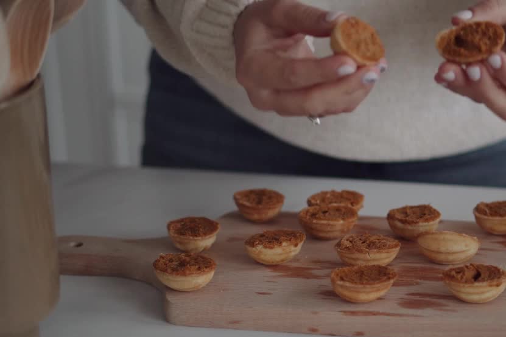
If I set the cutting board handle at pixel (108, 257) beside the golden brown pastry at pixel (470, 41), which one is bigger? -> The cutting board handle
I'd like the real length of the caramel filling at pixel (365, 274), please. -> 39 mm
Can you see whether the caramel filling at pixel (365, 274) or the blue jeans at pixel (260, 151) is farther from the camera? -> The blue jeans
